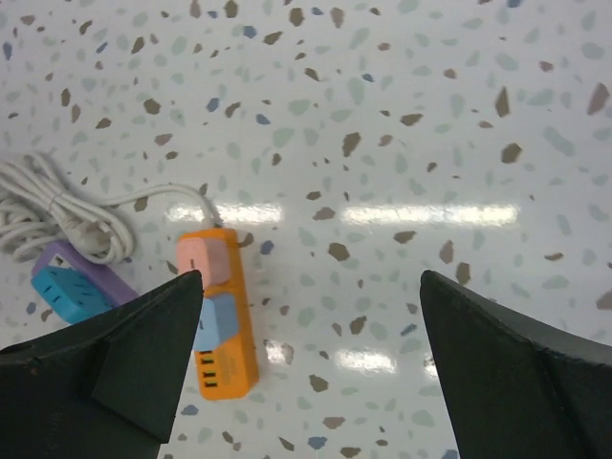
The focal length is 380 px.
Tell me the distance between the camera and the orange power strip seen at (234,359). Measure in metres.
Roughly 0.344 meters.
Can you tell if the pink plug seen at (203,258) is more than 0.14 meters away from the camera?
Yes.
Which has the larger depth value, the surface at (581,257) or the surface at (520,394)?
The surface at (581,257).
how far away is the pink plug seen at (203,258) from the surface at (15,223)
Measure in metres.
Roughly 0.238 meters.
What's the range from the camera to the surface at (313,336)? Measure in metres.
Roughly 0.361 meters.
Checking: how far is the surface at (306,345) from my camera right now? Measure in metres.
Roughly 0.362 meters.
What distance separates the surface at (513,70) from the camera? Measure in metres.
Roughly 0.326 meters.
